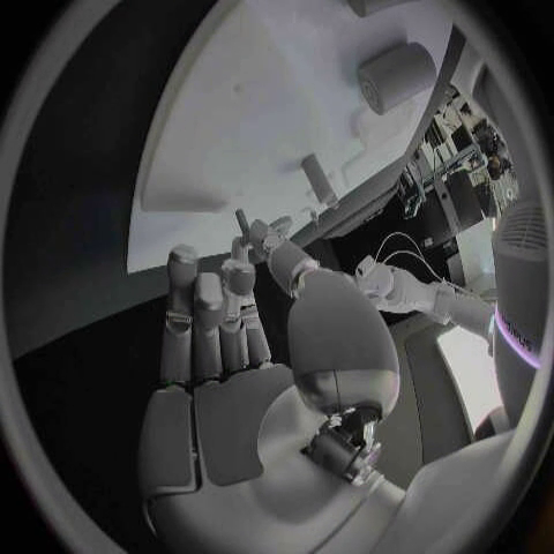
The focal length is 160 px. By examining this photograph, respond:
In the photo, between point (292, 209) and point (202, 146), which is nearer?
point (202, 146)

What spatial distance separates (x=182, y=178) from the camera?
0.082 m

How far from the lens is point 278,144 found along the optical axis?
4.05 inches

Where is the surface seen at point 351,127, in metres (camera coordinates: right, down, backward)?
(0.085, -0.128, -0.125)

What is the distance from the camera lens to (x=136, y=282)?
18.8 cm

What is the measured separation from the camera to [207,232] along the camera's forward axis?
18.3 centimetres

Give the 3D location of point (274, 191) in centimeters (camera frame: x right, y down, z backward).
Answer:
(0.2, -7.6, -16.5)

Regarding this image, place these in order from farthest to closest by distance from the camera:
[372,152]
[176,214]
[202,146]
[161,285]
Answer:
[161,285]
[372,152]
[176,214]
[202,146]

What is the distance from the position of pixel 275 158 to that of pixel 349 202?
0.422 metres

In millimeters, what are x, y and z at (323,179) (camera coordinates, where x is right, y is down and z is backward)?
(47, -71, -128)

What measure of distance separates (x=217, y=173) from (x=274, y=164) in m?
0.051

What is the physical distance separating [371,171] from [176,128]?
35.4cm

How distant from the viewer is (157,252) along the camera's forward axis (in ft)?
0.500

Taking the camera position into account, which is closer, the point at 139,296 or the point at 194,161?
the point at 194,161

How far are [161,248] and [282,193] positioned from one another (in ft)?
0.509

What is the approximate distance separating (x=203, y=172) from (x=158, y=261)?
5.37 inches

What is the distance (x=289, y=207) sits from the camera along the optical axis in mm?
244

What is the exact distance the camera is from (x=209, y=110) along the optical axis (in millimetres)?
56

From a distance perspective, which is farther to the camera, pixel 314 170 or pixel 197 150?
pixel 314 170

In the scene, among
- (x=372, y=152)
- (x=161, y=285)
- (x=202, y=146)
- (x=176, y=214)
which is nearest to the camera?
(x=202, y=146)

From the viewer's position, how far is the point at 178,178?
0.079 metres

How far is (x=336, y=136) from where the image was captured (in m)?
0.133

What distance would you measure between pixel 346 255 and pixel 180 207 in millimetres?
3692
